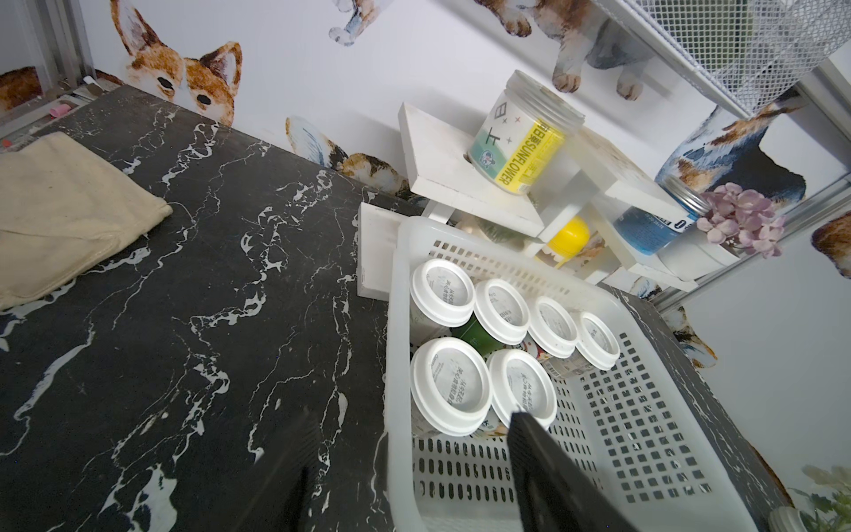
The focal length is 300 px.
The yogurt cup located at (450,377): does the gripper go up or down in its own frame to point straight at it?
down
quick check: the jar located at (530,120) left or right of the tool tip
right
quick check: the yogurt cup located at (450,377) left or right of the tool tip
right
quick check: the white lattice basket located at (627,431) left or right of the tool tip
right
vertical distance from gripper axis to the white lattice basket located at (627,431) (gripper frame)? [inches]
down: 9.4
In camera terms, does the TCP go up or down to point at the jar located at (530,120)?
up
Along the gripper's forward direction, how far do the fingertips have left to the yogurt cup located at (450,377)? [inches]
4.3
